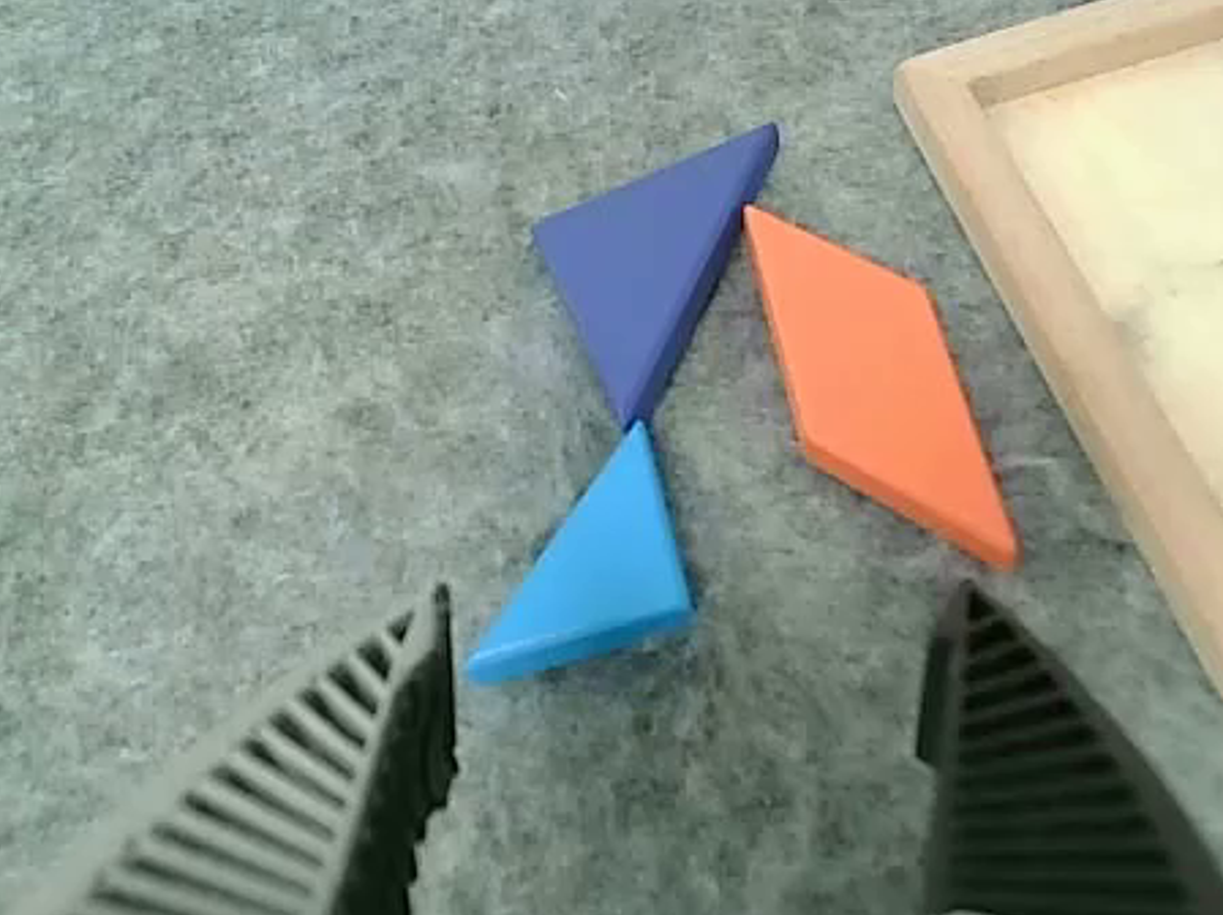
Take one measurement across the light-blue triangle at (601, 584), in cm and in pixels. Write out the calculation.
True span ≈ 2.2 cm
Edges: (547, 545), (666, 632)
Span in the image = √((666 - 547)² + (632 - 545)²) = 147 px
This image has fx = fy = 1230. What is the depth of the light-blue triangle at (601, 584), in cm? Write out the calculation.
Depth = focal length × true span / span in the image = 1230 × 2.2 / 147 = 18.4 cm
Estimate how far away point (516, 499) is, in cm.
19.9
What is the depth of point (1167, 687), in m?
0.169
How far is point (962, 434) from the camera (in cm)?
18.7
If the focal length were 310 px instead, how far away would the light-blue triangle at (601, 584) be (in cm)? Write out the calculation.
Depth = focal length × true span / span in the image = 310 × 2.2 / 147 = 4.6 cm
